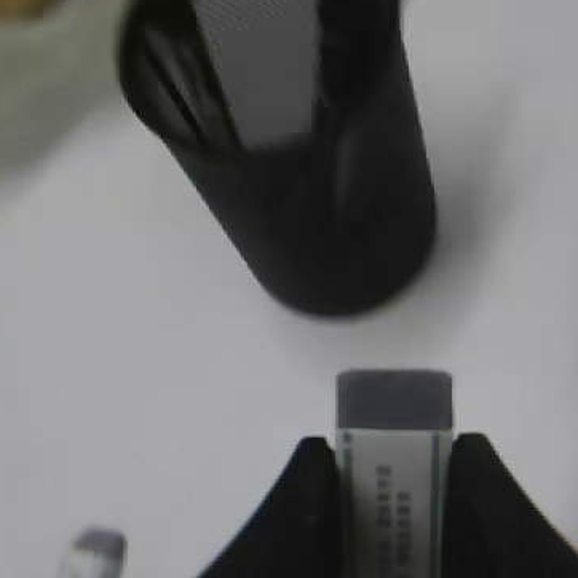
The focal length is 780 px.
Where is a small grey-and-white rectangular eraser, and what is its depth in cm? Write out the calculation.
Pixel: (395, 414)
Opposite edges: (345, 520), (441, 520)
Apparent span = 441 - 345 = 96 px
Physical span: about 1.3 cm
Depth = focal length * physical span / apparent span = 780 * 1.3 / 96 = 10.6 cm
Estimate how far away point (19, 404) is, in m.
0.303
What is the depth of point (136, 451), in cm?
28.9
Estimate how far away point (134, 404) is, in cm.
29.7
